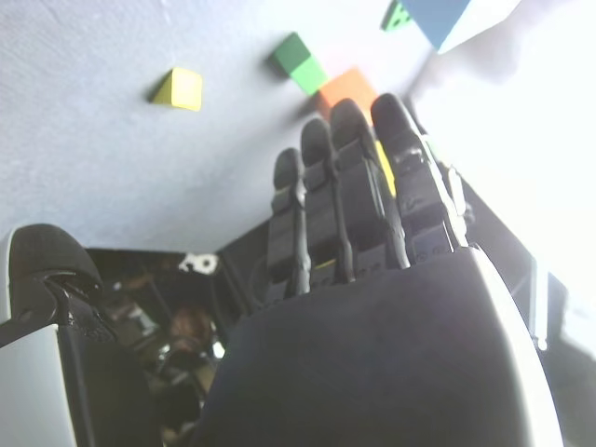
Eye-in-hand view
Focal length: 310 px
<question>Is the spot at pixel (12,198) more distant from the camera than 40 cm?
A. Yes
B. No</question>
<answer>B</answer>
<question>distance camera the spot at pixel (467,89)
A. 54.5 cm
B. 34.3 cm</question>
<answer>A</answer>
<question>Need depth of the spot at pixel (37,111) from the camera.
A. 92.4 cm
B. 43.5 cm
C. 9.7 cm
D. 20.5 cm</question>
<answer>D</answer>
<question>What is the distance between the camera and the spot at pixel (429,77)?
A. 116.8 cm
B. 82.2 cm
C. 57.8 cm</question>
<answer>C</answer>
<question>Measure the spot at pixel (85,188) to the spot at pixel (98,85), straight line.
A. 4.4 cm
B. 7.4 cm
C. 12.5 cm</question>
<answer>C</answer>
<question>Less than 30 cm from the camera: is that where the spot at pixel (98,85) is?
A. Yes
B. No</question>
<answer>A</answer>
